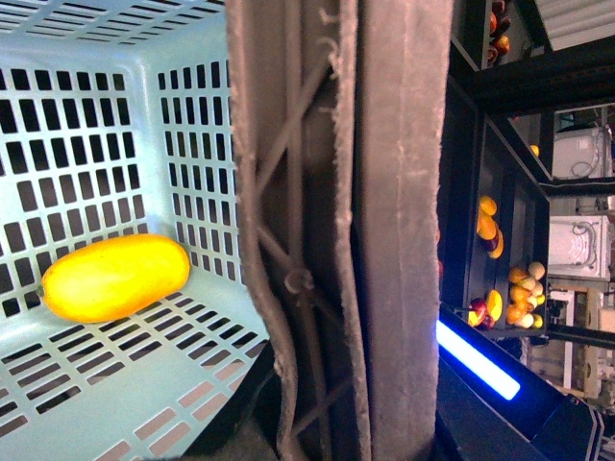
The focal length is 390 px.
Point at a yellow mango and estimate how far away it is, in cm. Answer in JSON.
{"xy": [110, 279], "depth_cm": 27.7}
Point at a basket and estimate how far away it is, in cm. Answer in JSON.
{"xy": [116, 124], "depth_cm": 30.3}
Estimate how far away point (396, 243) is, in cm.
7.0
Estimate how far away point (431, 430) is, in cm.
6.9
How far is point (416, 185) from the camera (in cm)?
6.9
